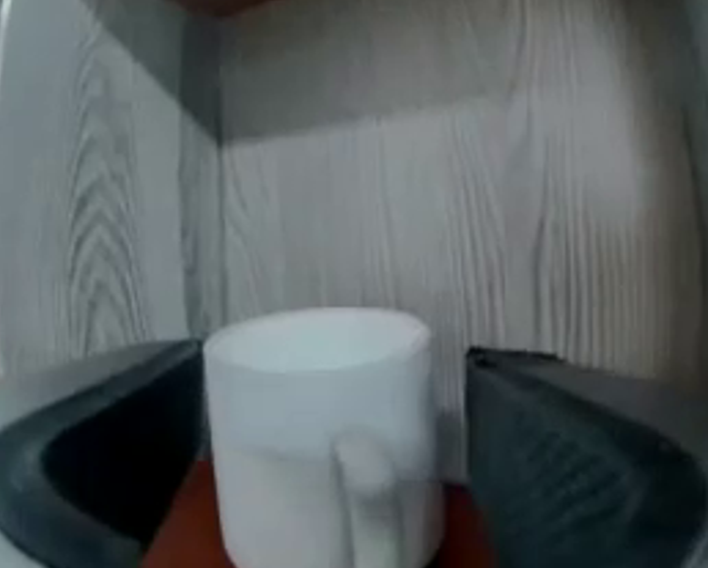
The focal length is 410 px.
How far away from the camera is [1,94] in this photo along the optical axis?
0.405ft

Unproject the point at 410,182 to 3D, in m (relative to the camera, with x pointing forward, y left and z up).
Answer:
(0.197, -0.028, 0.049)

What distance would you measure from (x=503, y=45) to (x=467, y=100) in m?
0.031

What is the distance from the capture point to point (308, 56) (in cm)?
20.4

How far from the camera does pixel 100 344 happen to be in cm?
18.1

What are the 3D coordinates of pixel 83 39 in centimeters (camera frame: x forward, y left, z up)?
(14.8, 13.1, 10.7)

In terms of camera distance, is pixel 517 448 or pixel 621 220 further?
pixel 621 220

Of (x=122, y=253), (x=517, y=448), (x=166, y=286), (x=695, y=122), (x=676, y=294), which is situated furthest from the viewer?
(x=166, y=286)

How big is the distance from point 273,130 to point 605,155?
0.174 meters

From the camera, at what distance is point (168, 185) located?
21.0 cm

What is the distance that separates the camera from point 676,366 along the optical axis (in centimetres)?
16.1

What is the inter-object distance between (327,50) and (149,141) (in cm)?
11.0

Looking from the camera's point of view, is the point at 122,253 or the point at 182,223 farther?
the point at 182,223

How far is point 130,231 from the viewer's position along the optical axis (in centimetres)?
19.1

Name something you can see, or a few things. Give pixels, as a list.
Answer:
- cup (316, 467)

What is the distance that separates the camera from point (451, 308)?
202mm

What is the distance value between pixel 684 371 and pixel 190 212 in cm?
25.8

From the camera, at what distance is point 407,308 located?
0.694ft
